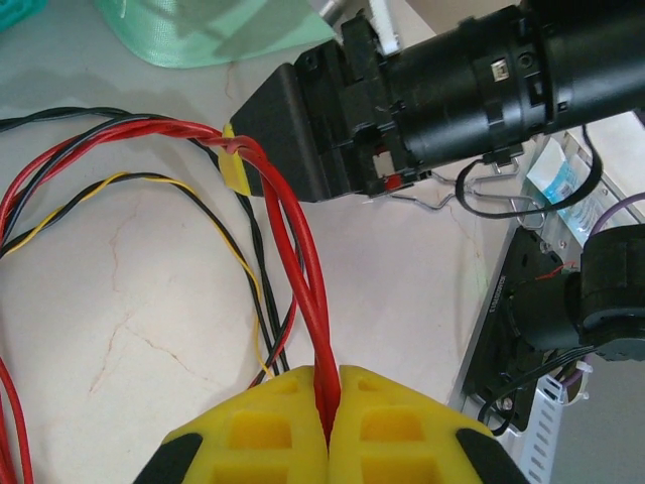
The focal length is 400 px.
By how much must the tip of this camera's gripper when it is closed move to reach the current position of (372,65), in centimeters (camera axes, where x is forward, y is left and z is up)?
(5.3, -1.7, 10.0)

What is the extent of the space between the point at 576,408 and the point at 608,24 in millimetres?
381

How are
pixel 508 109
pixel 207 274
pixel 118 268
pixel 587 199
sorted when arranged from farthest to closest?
pixel 587 199 > pixel 207 274 > pixel 118 268 > pixel 508 109

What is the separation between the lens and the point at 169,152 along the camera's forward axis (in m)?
0.263

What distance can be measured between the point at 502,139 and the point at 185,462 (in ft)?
0.523

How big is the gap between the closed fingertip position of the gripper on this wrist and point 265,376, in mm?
169

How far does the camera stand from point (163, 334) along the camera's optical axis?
23.0cm

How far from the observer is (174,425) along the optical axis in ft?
0.721

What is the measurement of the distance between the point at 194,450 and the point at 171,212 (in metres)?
0.213

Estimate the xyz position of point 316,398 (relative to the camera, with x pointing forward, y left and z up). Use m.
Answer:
(0.076, 0.001, -0.030)

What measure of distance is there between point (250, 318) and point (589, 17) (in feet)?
0.739

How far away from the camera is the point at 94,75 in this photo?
254 mm

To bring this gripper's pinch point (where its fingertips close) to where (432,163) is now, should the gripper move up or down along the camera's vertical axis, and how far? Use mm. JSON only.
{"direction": "up", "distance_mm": 69}

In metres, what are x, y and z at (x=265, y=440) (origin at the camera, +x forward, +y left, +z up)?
(0.073, 0.011, -0.037)

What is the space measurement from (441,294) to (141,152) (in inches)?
10.25

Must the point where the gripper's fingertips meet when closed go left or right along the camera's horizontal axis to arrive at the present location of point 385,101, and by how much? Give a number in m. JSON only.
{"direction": "right", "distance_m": 0.022}

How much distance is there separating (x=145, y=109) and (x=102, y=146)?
0.040 meters

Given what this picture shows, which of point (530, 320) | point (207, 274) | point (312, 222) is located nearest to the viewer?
point (207, 274)

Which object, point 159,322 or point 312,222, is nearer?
point 159,322

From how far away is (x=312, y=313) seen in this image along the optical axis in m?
0.084

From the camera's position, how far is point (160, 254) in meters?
0.242

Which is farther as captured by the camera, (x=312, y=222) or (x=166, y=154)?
(x=312, y=222)

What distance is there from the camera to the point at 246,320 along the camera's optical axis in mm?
256

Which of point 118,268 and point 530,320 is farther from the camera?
point 530,320

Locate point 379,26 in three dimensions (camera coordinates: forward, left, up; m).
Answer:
(0.156, -0.022, 0.085)

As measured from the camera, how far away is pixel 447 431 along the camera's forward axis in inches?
2.52

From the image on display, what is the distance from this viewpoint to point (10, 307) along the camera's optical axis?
20.0cm
